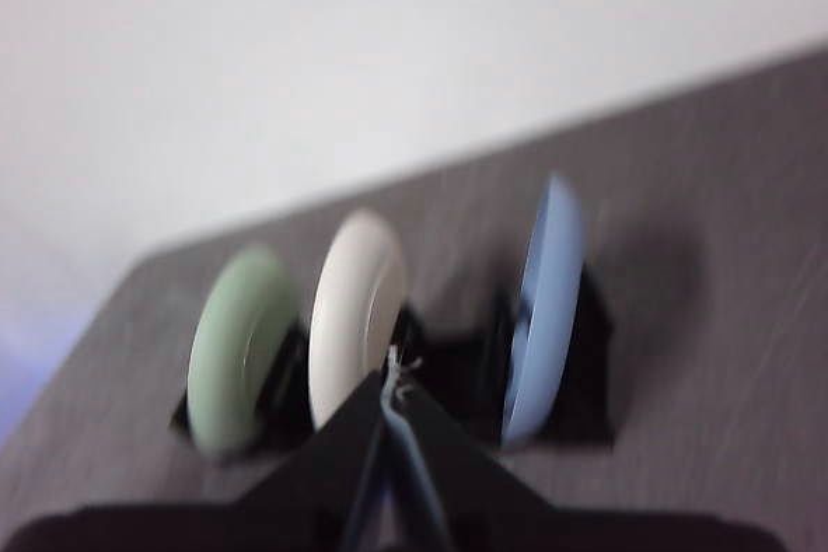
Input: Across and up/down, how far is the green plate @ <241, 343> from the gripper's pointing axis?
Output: Left by 128 mm / down by 188 mm
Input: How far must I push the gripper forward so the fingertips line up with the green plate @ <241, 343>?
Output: 367 mm
